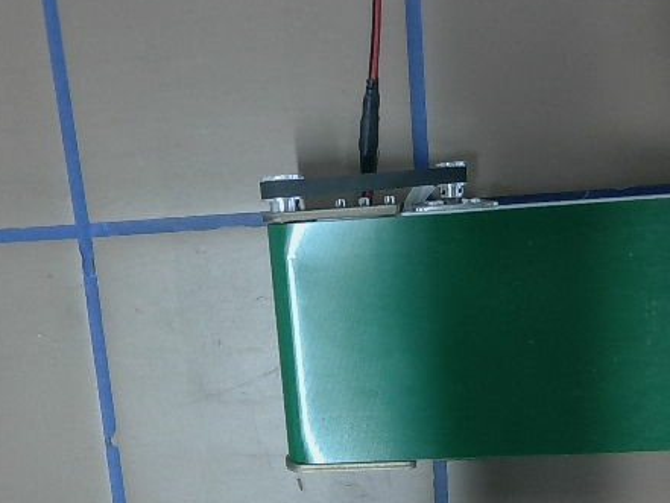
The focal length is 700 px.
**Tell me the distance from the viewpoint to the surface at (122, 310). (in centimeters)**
50.6cm.

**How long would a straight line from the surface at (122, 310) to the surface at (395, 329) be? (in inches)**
8.2in.

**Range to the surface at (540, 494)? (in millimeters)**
489mm.

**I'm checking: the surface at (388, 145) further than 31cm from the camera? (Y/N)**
Y.

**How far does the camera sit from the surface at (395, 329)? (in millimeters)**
413mm.

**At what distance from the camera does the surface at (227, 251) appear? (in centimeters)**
49.3cm.

